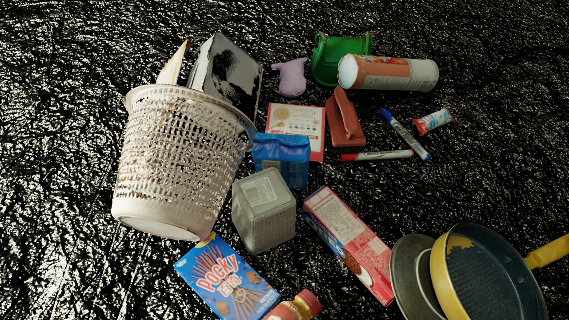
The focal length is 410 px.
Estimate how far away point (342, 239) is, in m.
0.64
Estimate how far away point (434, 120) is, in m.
0.84
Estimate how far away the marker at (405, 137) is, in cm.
83.1
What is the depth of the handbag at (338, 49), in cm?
88.1
